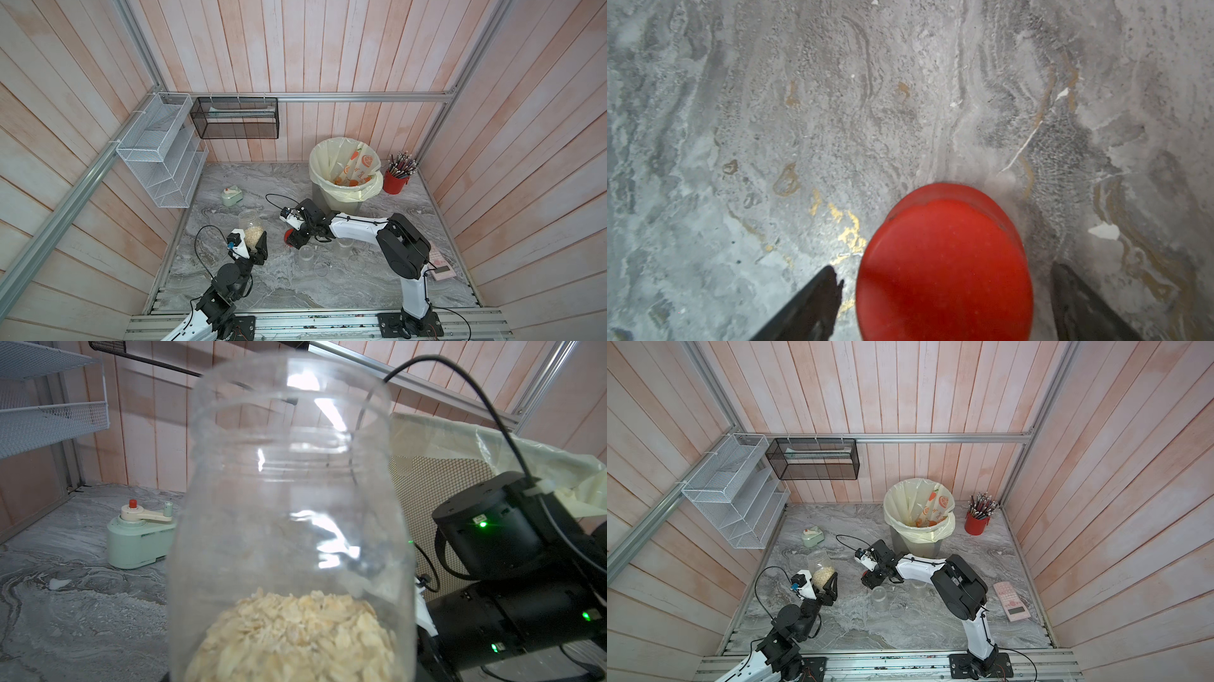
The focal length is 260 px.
- Shift needed to aim at the red lid near (944, 277), excluding any forward motion?
- 0.2 cm to the left, 0.8 cm up
